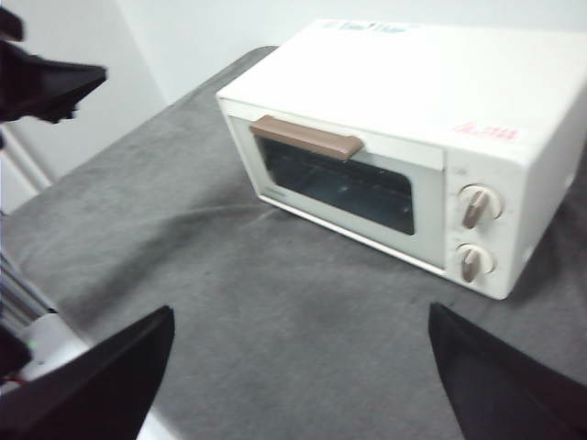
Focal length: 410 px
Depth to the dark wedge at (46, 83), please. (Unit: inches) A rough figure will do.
~16 inches

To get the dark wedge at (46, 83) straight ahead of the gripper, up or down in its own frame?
Up

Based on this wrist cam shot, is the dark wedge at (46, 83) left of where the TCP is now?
Yes

